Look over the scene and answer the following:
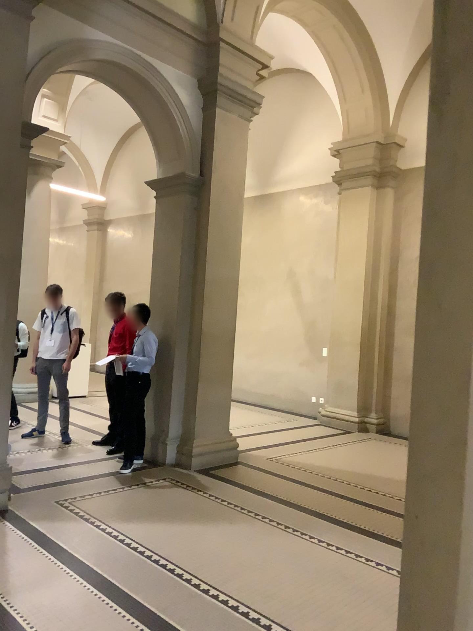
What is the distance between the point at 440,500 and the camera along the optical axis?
3.80 ft

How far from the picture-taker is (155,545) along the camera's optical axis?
363 cm

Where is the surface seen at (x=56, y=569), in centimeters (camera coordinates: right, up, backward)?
(-109, -159, -321)

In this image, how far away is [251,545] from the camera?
3760mm

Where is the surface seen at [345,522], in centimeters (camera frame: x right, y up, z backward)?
(88, -172, -425)

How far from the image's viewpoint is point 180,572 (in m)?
3.27

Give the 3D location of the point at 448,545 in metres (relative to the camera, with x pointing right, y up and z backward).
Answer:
(0.46, -0.51, -1.13)

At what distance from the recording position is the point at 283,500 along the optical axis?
15.5 ft

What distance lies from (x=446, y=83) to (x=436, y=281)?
46cm

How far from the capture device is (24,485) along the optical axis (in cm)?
457

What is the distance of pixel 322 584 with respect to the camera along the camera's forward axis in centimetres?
324

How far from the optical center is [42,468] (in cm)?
499

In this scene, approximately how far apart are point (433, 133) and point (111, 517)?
3.73 meters

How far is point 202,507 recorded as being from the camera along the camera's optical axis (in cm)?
442

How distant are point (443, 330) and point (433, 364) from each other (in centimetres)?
8

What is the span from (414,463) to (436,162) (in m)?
0.70
